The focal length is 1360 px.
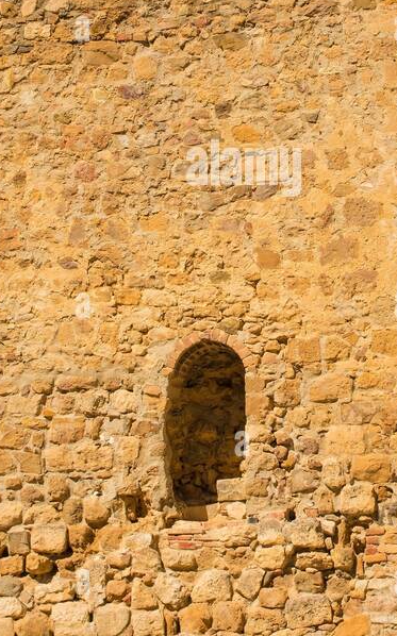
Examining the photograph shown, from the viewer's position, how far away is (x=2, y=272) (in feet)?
35.4

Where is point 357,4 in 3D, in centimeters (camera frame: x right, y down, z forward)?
(126, -248, 1060)

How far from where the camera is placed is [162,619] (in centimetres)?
1010

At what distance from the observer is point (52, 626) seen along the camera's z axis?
10268 mm

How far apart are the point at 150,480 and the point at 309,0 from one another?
13.0 ft

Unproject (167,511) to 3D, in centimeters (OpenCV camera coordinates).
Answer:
(-23, 144, 1029)

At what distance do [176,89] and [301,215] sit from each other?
4.75 ft

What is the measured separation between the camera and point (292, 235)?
10471 millimetres

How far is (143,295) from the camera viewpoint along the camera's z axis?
10.6 meters

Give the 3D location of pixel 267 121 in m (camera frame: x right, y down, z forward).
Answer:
(0.55, -1.55, 10.63)

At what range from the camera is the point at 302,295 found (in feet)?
34.1

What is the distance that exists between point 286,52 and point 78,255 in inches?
90.9

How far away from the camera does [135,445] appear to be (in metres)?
10.4

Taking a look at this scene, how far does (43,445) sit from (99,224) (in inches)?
69.2

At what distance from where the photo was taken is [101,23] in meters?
10.9

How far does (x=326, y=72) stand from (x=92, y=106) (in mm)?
1897

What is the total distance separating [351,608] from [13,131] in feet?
14.9

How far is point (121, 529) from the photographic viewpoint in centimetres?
1034
